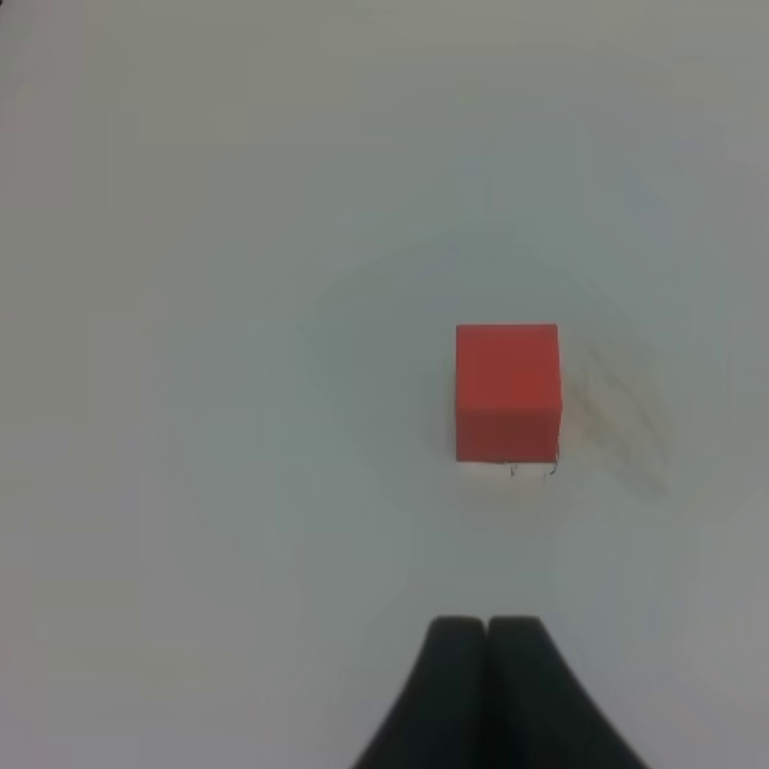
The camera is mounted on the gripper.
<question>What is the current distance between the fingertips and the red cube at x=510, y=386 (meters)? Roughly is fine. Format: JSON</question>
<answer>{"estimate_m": 0.25}</answer>
